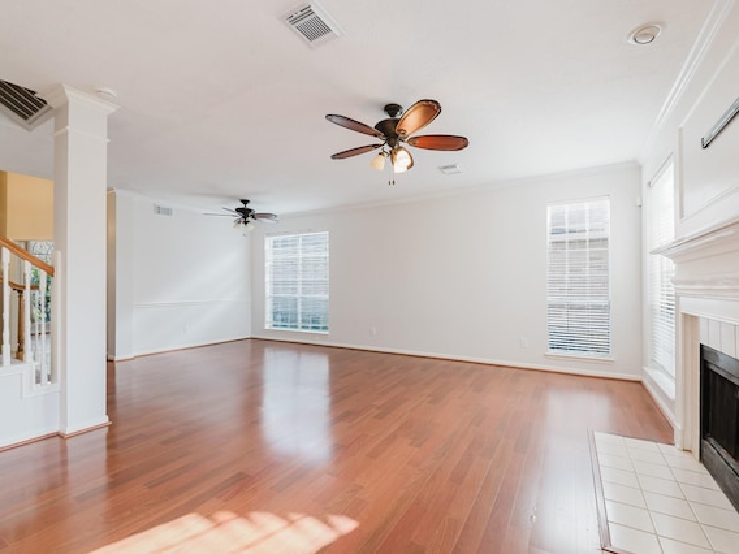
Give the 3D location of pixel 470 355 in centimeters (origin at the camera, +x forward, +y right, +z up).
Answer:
(537, 156, -121)

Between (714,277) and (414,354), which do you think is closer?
(714,277)

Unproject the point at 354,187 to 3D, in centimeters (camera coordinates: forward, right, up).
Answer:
(549, -22, 138)

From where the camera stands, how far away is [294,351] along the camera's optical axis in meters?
6.35

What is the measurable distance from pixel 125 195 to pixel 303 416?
4913mm

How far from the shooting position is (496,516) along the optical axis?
1.82 metres

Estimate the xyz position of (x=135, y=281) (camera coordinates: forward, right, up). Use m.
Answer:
(6.04, -3.92, -0.08)

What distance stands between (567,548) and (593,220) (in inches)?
162

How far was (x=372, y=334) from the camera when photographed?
6399 mm

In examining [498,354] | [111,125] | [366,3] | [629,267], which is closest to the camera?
[366,3]

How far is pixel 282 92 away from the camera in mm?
2740

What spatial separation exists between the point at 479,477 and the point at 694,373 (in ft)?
5.74

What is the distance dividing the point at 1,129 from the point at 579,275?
661 cm

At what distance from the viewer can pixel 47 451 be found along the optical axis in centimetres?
257

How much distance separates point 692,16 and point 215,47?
2754 mm

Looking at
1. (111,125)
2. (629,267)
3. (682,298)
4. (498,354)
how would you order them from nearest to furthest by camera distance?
(682,298) → (111,125) → (629,267) → (498,354)

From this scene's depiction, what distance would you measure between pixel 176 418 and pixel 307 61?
314 cm

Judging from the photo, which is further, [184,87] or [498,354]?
[498,354]

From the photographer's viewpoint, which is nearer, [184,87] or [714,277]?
[714,277]

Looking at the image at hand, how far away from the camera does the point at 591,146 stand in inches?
148

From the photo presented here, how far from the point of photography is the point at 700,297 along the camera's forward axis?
2158 millimetres

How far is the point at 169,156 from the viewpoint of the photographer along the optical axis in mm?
4175

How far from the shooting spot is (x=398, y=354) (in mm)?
6031
